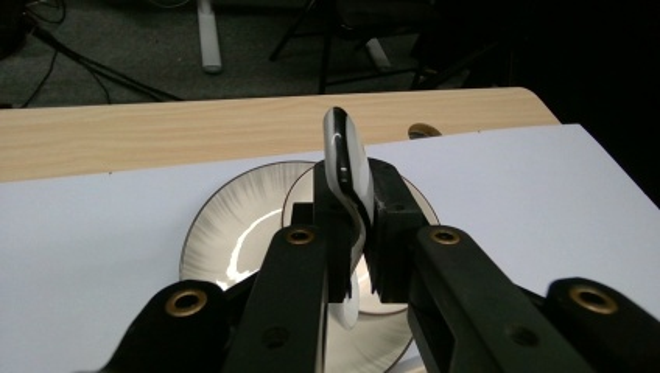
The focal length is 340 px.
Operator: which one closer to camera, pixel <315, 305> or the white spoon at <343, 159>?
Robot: Pixel <315, 305>
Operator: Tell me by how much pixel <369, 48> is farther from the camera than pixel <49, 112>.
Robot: 47.7 inches
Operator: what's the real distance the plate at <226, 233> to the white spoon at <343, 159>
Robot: 8.1 inches
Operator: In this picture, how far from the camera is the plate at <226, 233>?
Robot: 10.6 inches
